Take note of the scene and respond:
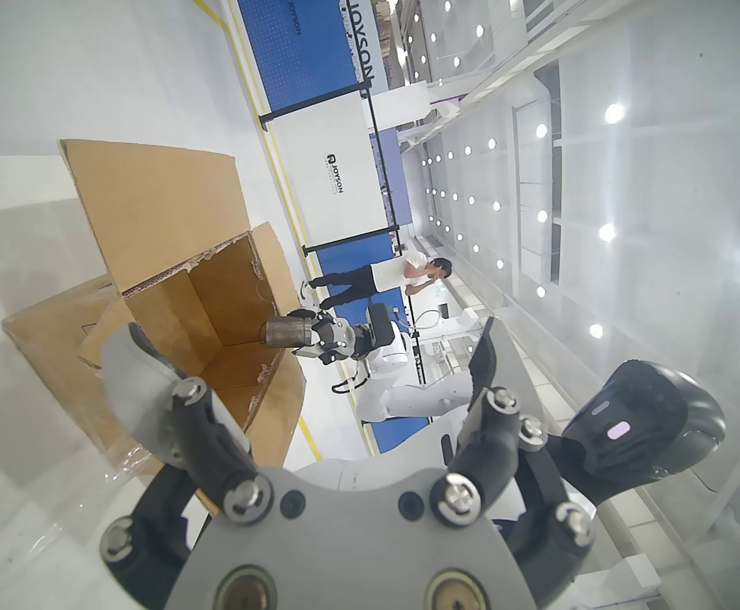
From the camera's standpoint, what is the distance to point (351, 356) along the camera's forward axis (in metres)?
0.527

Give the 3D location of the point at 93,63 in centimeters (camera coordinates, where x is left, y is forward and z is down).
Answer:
(107.1, 99.8, -101.7)

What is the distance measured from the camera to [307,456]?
2.422 meters

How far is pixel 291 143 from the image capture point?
2766mm

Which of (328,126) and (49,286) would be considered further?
(328,126)

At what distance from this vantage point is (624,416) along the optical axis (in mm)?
431

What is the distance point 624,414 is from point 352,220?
292.7cm

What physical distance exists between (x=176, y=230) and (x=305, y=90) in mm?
3029

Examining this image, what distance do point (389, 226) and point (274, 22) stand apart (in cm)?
212.1

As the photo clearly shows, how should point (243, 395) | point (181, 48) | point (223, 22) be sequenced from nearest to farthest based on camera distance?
point (243, 395)
point (181, 48)
point (223, 22)

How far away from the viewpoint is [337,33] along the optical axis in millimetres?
2327

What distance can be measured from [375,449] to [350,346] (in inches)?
160.32

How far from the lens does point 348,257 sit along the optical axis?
10.700 feet

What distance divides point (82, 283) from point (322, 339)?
0.341 metres

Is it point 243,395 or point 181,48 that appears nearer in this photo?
point 243,395

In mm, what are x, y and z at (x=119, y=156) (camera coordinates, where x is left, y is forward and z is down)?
(201, 223, -131)

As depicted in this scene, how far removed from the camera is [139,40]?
126.1 centimetres

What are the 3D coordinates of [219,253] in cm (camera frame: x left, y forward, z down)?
(24.9, 50.7, -10.3)

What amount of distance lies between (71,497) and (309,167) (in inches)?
121.58

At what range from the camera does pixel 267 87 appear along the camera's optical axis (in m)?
2.549

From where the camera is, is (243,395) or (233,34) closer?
(243,395)

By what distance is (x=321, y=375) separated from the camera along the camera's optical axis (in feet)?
10.318

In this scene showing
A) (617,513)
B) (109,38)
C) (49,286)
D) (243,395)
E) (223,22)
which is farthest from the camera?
(617,513)
